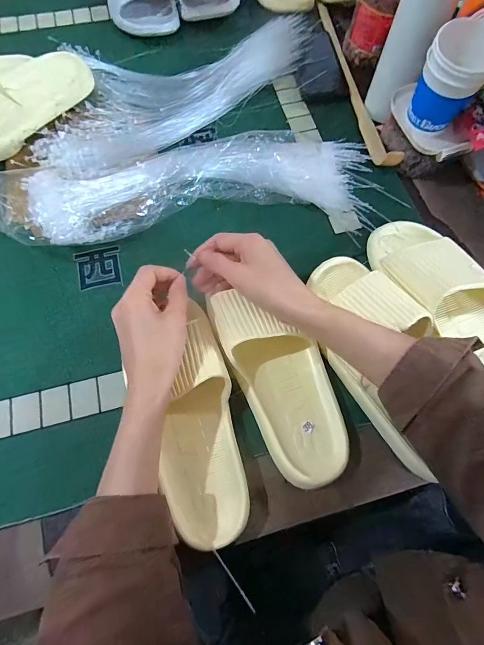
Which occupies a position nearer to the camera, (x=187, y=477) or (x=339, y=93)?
(x=187, y=477)

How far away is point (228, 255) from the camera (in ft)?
1.13

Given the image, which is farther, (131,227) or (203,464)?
(131,227)

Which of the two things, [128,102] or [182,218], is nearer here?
[182,218]

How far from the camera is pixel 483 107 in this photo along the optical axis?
39.9 cm

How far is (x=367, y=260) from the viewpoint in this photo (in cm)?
42.9

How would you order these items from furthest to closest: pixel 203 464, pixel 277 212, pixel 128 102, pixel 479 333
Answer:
pixel 128 102, pixel 277 212, pixel 479 333, pixel 203 464

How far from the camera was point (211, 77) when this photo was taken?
0.53 metres

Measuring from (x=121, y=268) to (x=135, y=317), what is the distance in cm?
15.2

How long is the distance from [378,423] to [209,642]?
34.2cm

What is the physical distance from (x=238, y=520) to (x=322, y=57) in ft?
2.18

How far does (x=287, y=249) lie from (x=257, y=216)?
0.06 meters

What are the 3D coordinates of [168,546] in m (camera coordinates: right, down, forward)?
(-0.060, 0.183, 0.288)

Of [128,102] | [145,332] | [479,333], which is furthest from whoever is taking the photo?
[128,102]

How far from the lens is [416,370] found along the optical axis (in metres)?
0.28

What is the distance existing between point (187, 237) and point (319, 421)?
286mm

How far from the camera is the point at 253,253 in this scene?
32.2cm

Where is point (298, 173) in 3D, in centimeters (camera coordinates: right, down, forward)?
(7.2, -19.2, 43.2)

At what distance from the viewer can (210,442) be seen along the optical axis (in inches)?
13.80

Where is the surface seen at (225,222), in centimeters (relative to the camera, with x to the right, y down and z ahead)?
(-2.3, -13.8, 46.7)

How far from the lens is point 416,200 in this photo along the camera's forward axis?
1.556 feet

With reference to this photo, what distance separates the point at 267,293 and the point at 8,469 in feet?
1.05

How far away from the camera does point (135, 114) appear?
0.51 m
